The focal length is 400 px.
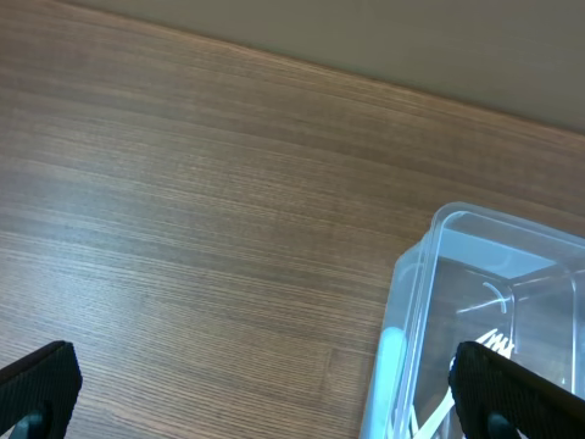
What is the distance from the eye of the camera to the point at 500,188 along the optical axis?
0.41 m

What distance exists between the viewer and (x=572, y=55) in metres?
0.36

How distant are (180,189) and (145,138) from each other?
6.7cm

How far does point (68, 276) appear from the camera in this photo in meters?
0.33

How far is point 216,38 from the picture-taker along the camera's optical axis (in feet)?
1.42

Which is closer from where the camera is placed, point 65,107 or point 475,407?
point 475,407

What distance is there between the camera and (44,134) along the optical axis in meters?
0.37

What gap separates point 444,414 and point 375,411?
0.06 meters

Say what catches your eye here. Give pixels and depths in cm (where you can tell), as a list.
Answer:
- fork container (433,264): 27.3 cm
- forks (496,344)

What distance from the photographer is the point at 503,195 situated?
408 mm

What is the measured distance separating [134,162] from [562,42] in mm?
394

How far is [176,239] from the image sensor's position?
35.4 cm

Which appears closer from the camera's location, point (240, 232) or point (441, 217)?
point (441, 217)

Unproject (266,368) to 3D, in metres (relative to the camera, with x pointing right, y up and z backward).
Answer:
(-0.022, -0.124, -0.327)

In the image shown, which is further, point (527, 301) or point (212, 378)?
point (527, 301)

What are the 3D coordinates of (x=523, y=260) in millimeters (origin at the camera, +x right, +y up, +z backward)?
(186, -33, -328)

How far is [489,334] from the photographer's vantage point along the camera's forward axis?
358 millimetres

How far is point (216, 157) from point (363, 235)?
0.527 feet
